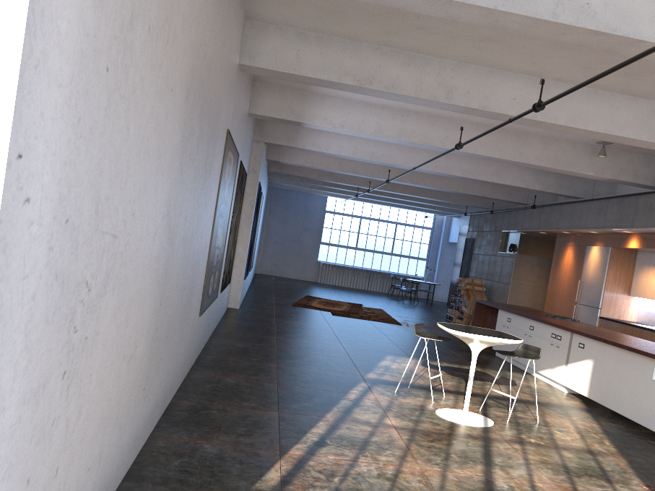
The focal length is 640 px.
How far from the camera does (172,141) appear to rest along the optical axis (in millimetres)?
3864

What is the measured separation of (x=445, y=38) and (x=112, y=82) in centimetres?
517

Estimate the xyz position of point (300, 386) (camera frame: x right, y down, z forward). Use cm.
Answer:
(-30, 157, 705)

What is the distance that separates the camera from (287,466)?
14.8ft

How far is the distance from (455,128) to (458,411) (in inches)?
205

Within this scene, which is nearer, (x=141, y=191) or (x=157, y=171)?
(x=141, y=191)

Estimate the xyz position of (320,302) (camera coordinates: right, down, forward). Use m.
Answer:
(-0.19, 1.54, 17.10)

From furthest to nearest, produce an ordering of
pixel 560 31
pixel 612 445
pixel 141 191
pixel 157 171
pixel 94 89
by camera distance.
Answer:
pixel 612 445 > pixel 560 31 > pixel 157 171 > pixel 141 191 > pixel 94 89

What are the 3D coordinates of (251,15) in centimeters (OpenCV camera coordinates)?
(-84, -254, 720)

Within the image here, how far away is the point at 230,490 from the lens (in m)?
3.93

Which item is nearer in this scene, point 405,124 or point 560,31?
point 560,31

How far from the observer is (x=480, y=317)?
1334cm

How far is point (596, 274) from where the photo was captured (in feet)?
42.1

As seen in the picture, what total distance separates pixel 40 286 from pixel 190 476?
249 cm

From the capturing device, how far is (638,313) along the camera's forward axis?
12.6 m

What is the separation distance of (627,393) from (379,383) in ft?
9.90

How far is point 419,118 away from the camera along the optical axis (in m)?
10.5

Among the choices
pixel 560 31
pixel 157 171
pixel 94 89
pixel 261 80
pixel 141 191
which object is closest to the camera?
pixel 94 89

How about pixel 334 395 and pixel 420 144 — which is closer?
pixel 334 395

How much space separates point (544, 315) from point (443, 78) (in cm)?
554

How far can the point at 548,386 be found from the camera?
31.3 feet

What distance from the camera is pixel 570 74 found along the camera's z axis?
7.33 meters

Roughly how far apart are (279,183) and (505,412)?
16.4 meters
